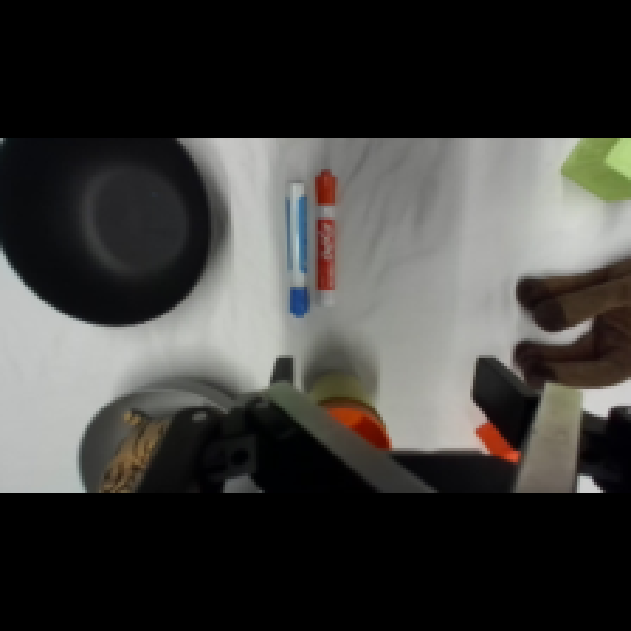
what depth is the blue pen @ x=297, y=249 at 31.8 cm
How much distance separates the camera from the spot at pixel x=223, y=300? 33.6 cm
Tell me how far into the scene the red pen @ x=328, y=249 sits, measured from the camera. 31.7 cm
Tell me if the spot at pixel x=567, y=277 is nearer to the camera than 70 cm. yes
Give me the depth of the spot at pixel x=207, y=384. 35.7 cm
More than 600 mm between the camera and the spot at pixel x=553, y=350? no
